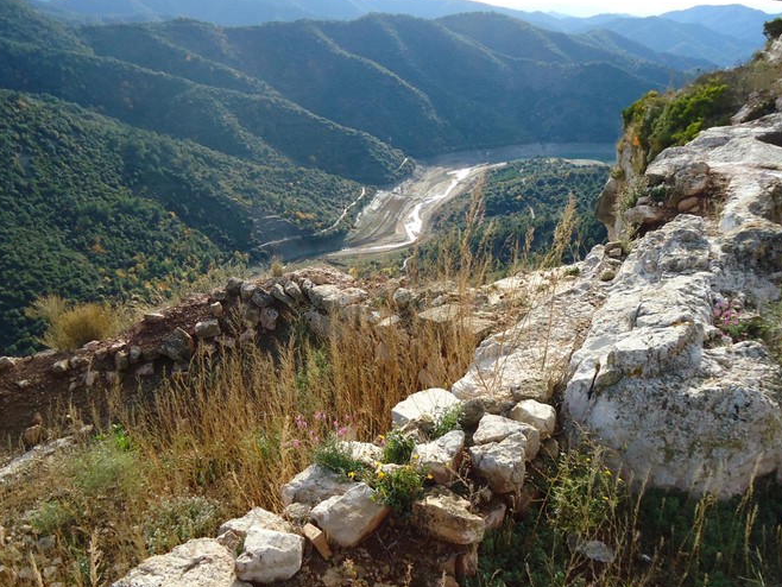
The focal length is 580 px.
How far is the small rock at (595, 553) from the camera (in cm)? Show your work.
Endpoints: (576, 546), (615, 559)
Actual size ≈ 17.5 cm
Size in pixels = √((615 - 576)² + (559 - 546)²) = 41 px
Distance from the camera = focal length · actual size / size in pixels = 580 · 17.5 / 41 = 247.6 cm
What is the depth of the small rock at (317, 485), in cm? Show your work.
Endpoints: (283, 504), (346, 476)
Actual size ≈ 32.6 cm
Size in pixels = √((346 - 283)² + (504 - 476)²) = 69 px
Distance from the camera = focal length · actual size / size in pixels = 580 · 32.6 / 69 = 274.0 cm
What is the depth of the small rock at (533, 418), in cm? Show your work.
Endpoints: (515, 404), (555, 432)
Actual size ≈ 25.3 cm
Size in pixels = √((555 - 515)² + (432 - 404)²) = 49 px
Distance from the camera = focal length · actual size / size in pixels = 580 · 25.3 / 49 = 299.5 cm
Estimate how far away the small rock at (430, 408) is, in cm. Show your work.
Endpoints: (390, 411), (461, 403)
Actual size ≈ 39.8 cm
Size in pixels = √((461 - 390)² + (411 - 403)²) = 71 px
Distance from the camera = focal length · actual size / size in pixels = 580 · 39.8 / 71 = 325.1 cm
